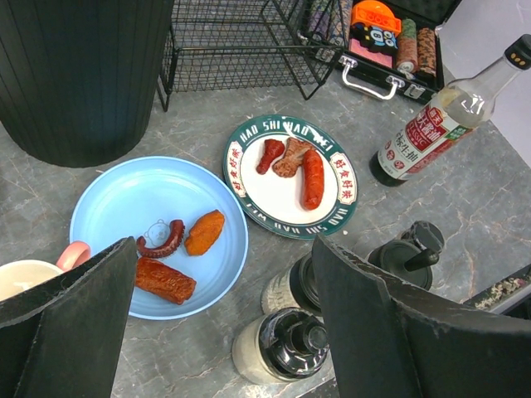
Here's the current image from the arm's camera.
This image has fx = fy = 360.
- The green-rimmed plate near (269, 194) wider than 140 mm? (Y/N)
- Y.
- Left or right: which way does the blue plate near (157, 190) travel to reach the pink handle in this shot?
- Left.
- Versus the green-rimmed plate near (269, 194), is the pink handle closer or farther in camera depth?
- Closer.
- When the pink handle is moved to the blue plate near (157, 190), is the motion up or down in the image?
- Up.
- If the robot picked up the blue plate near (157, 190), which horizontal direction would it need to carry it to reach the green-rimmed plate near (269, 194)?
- Right.
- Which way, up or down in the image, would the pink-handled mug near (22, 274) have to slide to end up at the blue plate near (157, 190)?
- Up.
